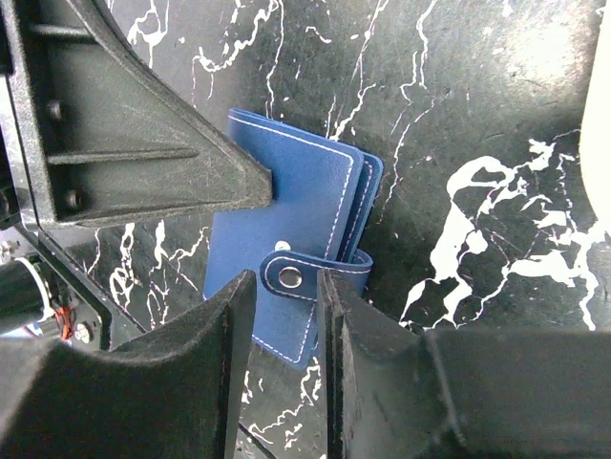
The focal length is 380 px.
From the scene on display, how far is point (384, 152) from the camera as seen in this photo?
0.150 m

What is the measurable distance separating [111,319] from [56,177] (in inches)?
9.12

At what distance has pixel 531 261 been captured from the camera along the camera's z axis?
130 mm

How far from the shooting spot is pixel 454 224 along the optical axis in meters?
0.142

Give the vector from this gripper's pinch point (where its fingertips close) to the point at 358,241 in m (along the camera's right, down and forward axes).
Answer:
(0.029, -0.013, 0.005)

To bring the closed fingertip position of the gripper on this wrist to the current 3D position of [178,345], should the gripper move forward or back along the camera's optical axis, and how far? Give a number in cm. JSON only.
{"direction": "back", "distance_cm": 7.8}

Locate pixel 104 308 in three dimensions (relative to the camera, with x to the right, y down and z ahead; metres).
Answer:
(-0.173, 0.064, 0.320)

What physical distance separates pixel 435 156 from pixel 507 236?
0.038m

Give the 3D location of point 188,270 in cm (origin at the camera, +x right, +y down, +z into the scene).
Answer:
(-7.5, 2.4, 24.0)

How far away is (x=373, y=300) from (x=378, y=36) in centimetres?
10.8

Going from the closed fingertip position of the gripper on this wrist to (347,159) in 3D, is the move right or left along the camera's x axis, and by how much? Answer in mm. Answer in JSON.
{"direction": "right", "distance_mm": 24}

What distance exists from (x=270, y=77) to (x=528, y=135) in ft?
0.357

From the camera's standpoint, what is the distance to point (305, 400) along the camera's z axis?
0.210m

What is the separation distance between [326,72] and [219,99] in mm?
64

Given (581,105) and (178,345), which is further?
(581,105)

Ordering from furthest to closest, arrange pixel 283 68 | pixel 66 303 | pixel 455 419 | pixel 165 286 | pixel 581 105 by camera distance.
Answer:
pixel 66 303, pixel 165 286, pixel 283 68, pixel 581 105, pixel 455 419

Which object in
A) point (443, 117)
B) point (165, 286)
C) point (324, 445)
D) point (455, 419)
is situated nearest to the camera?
point (455, 419)

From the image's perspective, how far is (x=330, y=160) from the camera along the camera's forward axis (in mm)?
143

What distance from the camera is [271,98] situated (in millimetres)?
174

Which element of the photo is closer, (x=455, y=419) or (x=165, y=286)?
(x=455, y=419)

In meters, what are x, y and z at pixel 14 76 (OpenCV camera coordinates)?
(-0.085, -0.045, 0.108)

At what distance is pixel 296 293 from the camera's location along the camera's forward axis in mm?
153

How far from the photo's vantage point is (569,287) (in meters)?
0.126

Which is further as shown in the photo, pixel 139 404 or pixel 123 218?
pixel 123 218

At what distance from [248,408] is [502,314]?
0.560ft

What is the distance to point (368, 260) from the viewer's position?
0.505ft

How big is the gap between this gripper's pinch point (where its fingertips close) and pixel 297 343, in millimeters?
40
